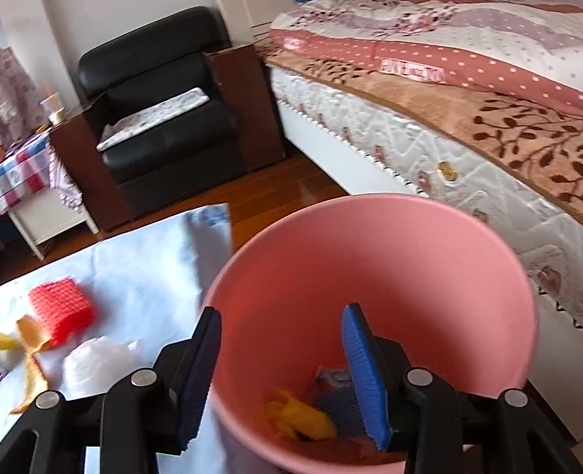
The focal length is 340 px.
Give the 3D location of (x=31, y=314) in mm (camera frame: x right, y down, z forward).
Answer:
(-326, 101, 325)

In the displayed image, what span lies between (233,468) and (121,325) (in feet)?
0.605

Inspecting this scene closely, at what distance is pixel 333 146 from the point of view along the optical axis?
99.7 centimetres

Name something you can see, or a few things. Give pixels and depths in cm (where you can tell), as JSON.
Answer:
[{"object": "pink bin", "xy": [389, 260], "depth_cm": 31.3}, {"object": "clear plastic wad", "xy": [98, 359]}, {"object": "yellow scrap", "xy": [298, 419], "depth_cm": 26.8}]

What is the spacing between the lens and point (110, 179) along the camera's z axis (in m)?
1.251

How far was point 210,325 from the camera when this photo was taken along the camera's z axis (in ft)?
0.358

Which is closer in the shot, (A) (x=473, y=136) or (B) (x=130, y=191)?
(A) (x=473, y=136)

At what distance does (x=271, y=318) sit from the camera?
290 mm

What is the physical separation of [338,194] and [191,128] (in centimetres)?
63.1

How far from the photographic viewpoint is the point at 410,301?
1.059 feet

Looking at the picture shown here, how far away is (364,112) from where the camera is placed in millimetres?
738

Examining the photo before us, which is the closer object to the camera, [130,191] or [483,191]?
[483,191]

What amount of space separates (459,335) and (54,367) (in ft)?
1.292

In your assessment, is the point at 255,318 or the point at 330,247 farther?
the point at 330,247

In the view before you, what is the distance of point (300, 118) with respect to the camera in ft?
3.882

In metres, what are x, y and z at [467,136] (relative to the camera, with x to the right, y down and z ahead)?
(0.264, -0.147, 0.441)

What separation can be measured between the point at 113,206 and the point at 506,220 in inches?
55.97

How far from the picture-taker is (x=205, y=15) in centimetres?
151.4
